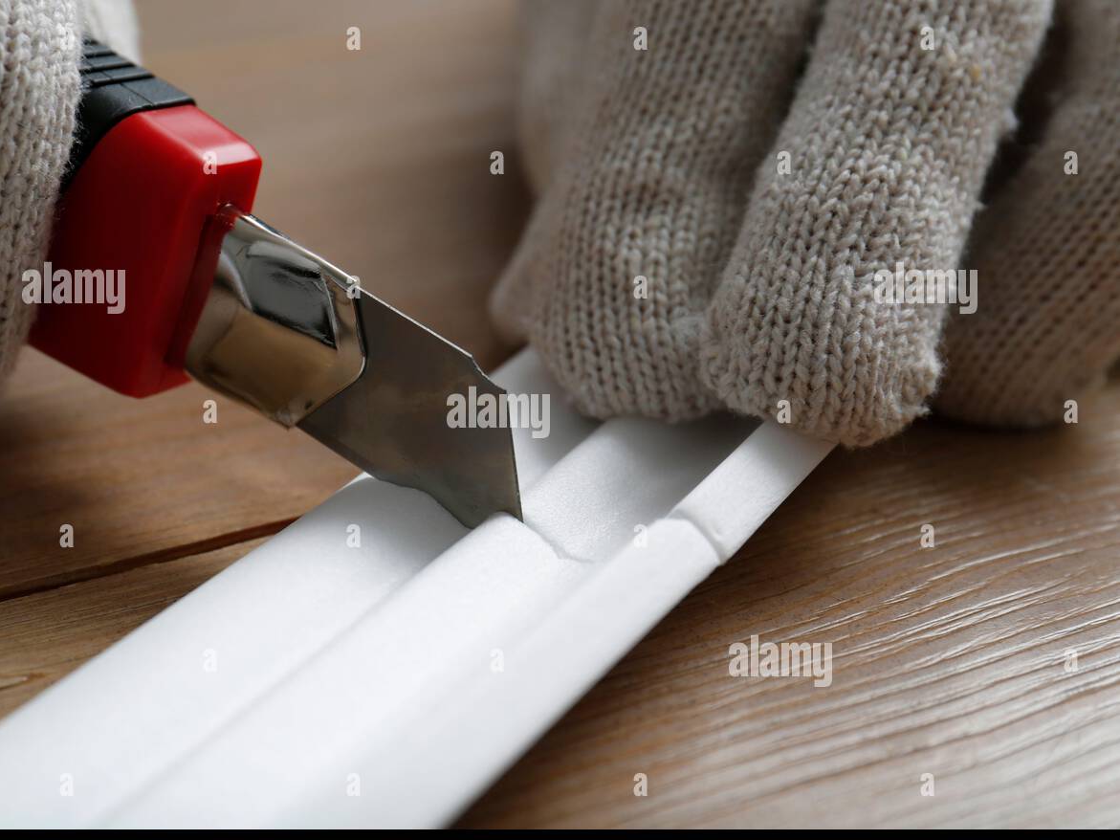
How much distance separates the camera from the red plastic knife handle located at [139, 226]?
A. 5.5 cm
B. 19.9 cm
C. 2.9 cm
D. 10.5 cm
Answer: B. 19.9 cm
